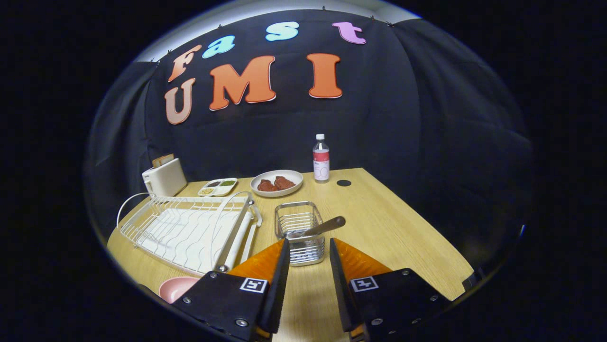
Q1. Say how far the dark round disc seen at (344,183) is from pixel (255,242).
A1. Roughly 35.7 centimetres in a straight line.

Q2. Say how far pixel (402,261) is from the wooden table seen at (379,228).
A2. Roughly 10.8 centimetres in a straight line.

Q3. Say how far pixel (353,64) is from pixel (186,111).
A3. Roughly 88.3 centimetres in a straight line.

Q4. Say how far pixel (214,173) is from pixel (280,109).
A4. Roughly 49.6 centimetres in a straight line.

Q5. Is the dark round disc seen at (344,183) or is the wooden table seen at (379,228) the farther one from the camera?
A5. The dark round disc is farther.

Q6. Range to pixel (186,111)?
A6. About 55.9 centimetres from the camera.

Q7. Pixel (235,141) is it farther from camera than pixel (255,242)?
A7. yes

